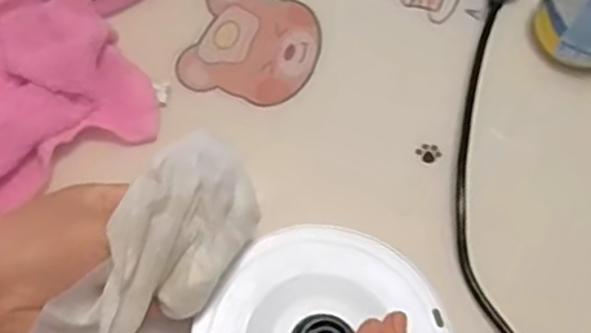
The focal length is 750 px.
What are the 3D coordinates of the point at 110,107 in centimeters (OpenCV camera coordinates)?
(-11.4, -3.6, 45.4)

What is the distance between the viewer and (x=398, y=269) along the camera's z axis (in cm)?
42.0

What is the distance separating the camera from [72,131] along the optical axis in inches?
17.36

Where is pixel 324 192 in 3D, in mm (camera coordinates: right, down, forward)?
(17, 15, 440)

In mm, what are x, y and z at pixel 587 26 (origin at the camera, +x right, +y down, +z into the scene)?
(173, -83, 457)

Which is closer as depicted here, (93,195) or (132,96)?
(93,195)

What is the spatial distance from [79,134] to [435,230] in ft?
0.717

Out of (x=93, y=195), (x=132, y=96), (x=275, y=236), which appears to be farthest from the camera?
(x=132, y=96)

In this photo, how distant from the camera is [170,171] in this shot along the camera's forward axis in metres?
0.354

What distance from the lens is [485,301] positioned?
1.396ft

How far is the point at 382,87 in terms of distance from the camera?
48.6 centimetres

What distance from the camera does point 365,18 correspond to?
507 mm

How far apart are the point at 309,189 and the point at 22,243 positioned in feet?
0.567

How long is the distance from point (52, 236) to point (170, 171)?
6.3cm

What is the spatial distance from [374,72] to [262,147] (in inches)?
3.79

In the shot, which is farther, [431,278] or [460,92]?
[460,92]

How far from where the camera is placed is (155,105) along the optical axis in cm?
46.2

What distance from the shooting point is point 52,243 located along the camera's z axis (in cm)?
33.5

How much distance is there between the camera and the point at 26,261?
32.3cm

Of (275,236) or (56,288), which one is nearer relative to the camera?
(56,288)

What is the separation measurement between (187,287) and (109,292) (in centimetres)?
4.5

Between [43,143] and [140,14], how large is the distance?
113 mm

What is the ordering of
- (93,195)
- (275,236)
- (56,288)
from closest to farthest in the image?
(56,288) → (93,195) → (275,236)
